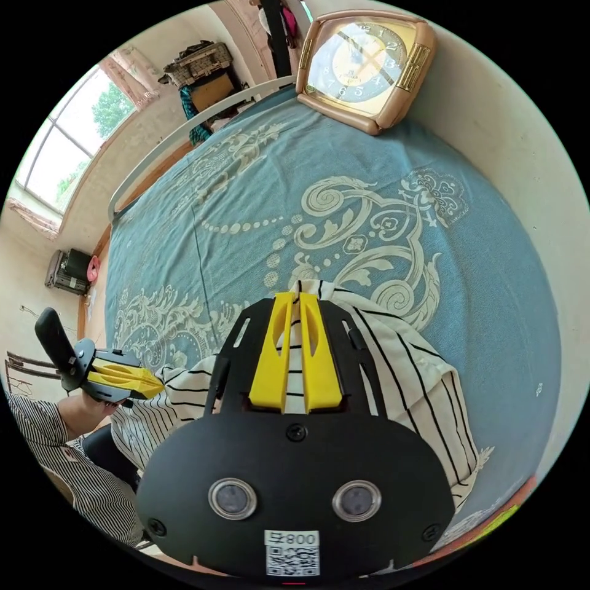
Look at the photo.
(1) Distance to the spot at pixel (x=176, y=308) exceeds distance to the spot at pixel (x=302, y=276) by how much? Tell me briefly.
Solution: Approximately 5.0 cm.
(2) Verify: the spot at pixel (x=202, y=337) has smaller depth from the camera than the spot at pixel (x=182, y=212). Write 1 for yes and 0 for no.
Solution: 1
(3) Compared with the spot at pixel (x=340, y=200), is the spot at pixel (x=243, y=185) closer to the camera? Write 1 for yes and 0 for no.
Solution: 0
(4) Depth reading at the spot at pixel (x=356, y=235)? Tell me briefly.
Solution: I'd say 24.1 cm.
